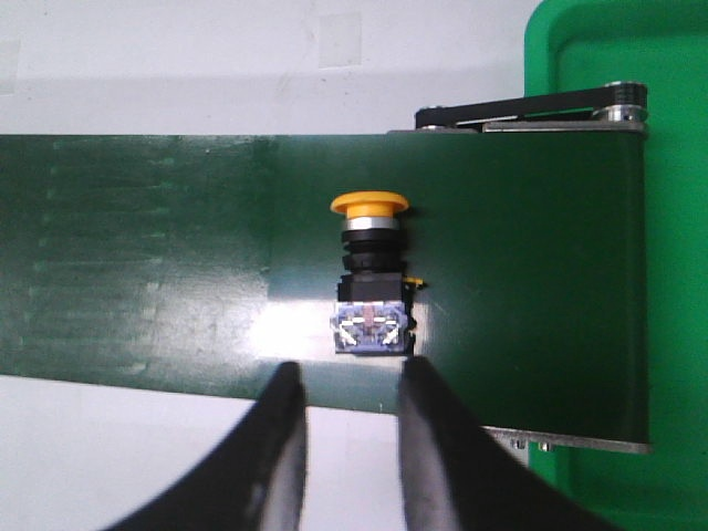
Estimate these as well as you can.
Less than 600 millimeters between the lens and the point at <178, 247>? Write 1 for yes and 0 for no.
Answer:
1
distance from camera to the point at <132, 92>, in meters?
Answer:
About 0.405 meters from the camera.
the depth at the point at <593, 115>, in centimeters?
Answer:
Maybe 27.9 centimeters.
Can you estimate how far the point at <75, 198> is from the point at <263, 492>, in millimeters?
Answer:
Just about 292 millimeters.
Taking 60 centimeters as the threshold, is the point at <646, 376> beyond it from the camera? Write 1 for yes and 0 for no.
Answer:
0
